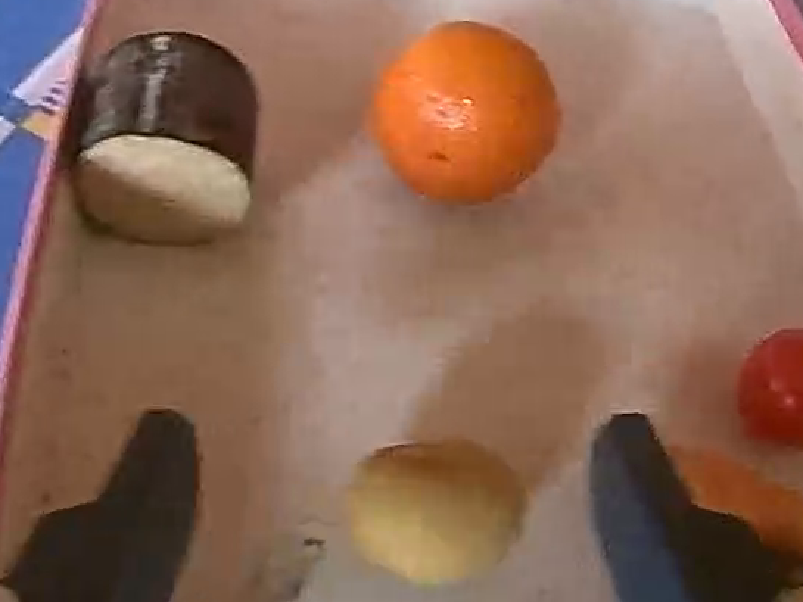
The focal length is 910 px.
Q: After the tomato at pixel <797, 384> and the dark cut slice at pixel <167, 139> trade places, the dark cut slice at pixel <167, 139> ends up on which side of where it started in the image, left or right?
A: right
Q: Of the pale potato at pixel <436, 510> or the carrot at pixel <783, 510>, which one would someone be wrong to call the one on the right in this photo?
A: the pale potato
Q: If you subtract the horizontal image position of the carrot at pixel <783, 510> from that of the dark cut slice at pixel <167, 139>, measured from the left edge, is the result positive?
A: no
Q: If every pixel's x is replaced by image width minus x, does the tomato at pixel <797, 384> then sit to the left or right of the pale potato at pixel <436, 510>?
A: left
